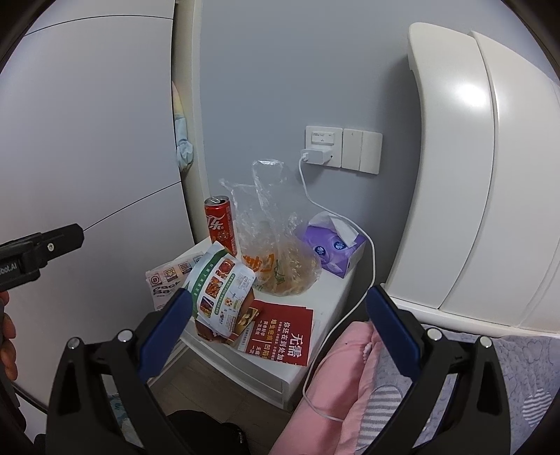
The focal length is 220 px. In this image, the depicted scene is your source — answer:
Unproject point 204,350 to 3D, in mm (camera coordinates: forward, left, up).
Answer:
(465, 188, -304)

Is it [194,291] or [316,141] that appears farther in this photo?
[316,141]

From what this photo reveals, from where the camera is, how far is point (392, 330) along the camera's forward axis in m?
0.077

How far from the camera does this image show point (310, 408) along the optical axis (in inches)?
9.93

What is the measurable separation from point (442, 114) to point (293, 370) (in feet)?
1.368

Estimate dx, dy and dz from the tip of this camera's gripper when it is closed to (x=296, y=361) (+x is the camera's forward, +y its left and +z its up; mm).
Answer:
(149, -28, -158)

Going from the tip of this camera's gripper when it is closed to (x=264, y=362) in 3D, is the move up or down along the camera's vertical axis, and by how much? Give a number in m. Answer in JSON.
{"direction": "down", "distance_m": 0.161}

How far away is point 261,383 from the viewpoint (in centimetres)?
35.5

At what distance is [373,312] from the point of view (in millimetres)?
96

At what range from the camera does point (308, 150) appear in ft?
1.316

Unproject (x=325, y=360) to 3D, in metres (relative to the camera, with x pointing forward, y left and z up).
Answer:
(0.328, -0.087, -0.232)

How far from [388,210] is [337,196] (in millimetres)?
125

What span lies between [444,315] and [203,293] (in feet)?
1.427

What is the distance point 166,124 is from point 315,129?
423 millimetres

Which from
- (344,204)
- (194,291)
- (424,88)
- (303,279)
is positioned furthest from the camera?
(344,204)

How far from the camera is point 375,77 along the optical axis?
313 millimetres

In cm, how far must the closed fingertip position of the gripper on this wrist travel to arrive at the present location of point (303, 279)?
26.3

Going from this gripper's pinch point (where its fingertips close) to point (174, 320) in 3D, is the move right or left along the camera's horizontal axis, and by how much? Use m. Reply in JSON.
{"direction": "left", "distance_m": 0.048}

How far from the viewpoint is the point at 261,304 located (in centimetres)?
36.4

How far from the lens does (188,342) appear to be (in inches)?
20.94

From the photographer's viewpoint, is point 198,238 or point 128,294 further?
point 198,238

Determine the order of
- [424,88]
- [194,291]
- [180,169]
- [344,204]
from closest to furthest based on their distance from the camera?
1. [424,88]
2. [194,291]
3. [344,204]
4. [180,169]

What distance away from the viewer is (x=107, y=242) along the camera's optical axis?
43.2 centimetres

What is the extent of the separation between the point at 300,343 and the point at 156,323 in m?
0.285

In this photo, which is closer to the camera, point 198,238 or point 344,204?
point 344,204

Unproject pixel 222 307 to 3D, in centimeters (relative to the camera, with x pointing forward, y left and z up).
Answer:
(34.4, 9.4, -13.0)

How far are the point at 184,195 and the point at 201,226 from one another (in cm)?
12.5
